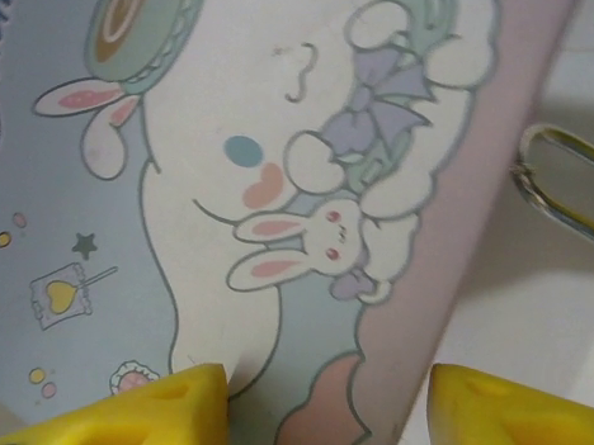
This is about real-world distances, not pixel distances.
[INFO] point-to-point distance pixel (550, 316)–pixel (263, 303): 4in
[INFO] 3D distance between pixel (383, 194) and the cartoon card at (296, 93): 1in
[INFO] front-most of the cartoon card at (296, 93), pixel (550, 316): the cartoon card at (296, 93)
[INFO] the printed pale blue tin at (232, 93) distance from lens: 4in
